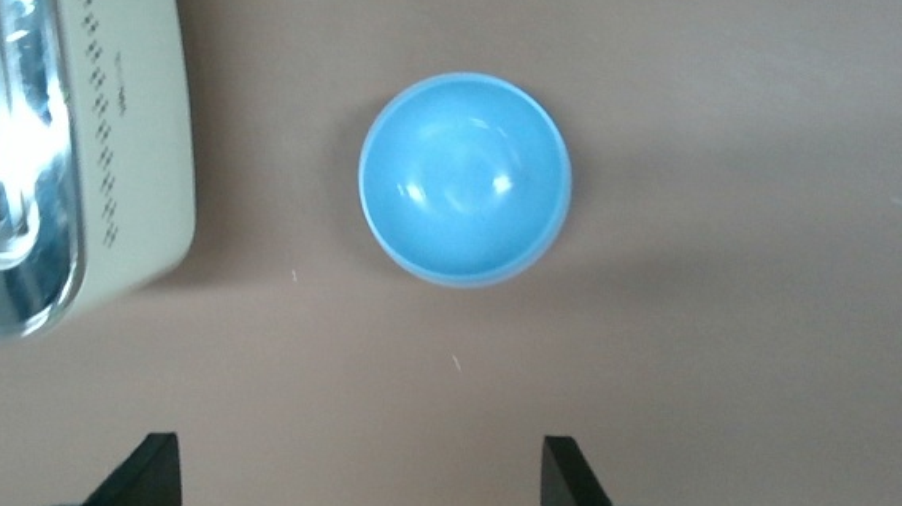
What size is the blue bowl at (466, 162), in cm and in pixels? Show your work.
Real size ~ 14.1 cm
Edges: (465, 73), (465, 286)
Size in the image = 286 - 73 = 213 px
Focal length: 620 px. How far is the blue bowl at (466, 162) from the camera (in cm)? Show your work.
Distance = focal length * real size / size in the image = 620 * 14.1 / 213 = 41.0 cm
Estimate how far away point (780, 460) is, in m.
0.464
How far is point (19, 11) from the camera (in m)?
0.272
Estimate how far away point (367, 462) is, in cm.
47.6
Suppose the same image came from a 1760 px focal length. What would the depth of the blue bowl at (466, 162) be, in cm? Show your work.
Distance = focal length * real size / size in the image = 1760 * 14.1 / 213 = 116.5 cm
